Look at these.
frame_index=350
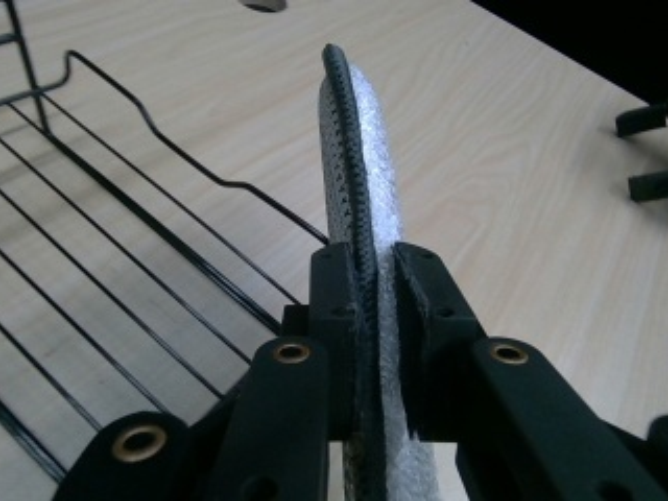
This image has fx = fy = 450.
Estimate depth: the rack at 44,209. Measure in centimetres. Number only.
23.9
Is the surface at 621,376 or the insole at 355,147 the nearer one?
insole at 355,147
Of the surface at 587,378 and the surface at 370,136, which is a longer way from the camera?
surface at 587,378
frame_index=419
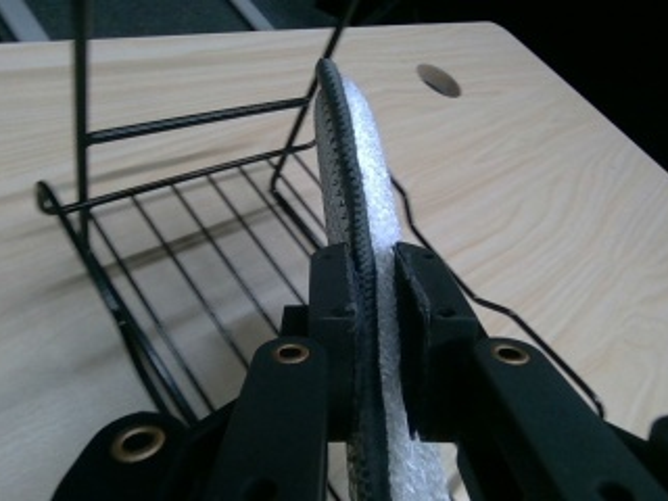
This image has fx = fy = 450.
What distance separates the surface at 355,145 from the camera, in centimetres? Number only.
12.6
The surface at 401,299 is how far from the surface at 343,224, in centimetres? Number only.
3.2
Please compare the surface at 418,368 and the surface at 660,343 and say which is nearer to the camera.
surface at 418,368
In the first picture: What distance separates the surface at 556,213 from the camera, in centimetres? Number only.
35.0
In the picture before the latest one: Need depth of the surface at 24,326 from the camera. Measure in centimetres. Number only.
20.2
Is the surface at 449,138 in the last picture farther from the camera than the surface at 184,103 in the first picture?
yep
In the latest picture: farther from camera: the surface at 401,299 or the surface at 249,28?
surface at 249,28
